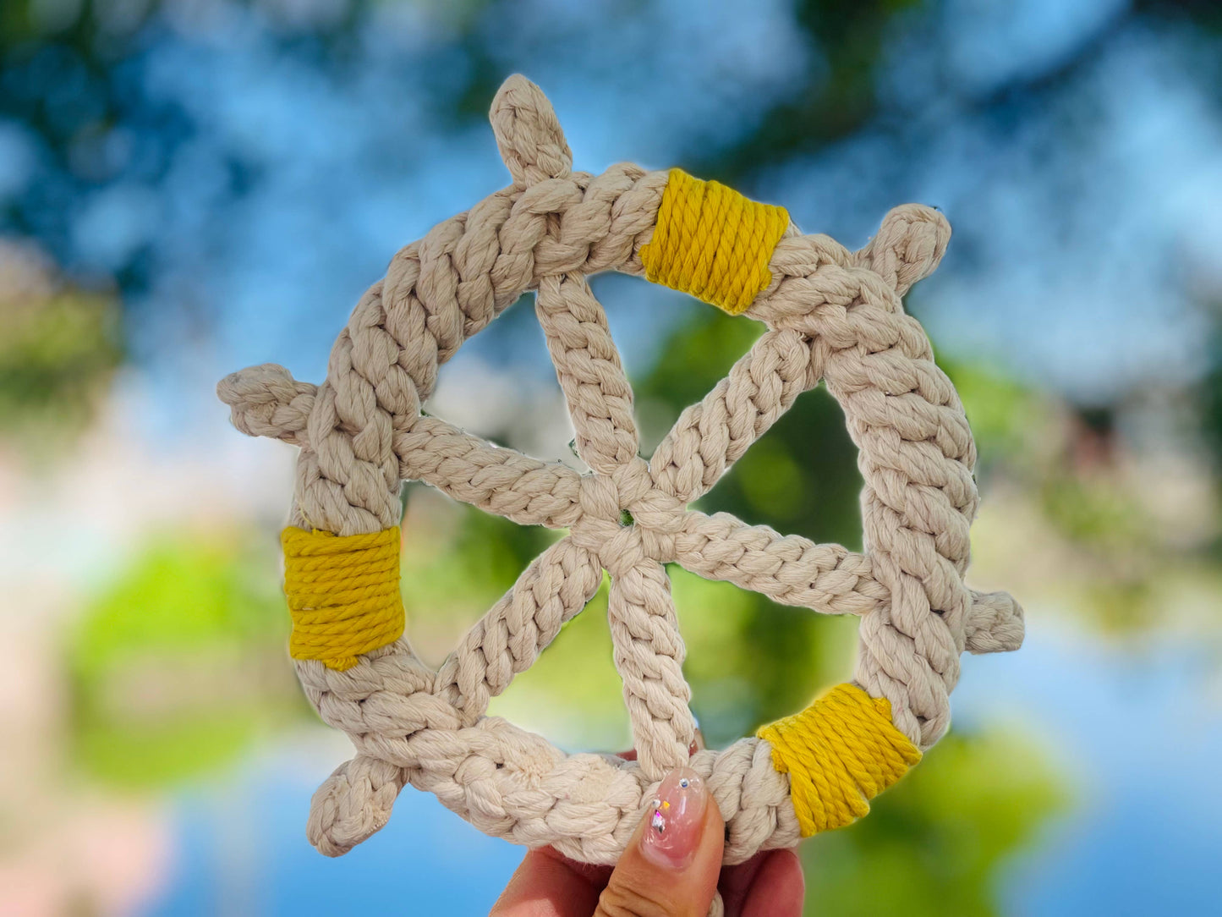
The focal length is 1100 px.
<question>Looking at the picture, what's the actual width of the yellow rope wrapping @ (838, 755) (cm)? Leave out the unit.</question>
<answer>2.3</answer>
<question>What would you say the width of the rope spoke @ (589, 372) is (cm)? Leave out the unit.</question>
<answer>1.3</answer>
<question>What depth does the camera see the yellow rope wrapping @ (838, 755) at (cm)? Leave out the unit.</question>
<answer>22.5</answer>
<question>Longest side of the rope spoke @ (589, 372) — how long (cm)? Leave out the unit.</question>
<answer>4.3</answer>
